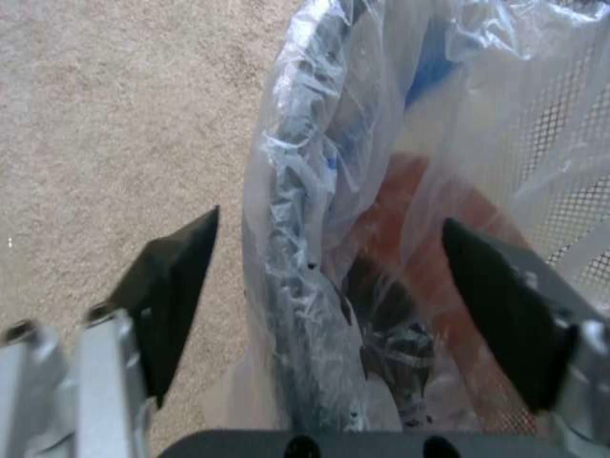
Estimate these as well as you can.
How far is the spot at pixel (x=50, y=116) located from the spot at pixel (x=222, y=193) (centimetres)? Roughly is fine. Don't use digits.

nineteen centimetres

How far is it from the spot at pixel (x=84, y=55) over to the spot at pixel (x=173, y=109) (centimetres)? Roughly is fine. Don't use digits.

twelve centimetres

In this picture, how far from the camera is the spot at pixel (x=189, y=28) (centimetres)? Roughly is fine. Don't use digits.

forty-one centimetres

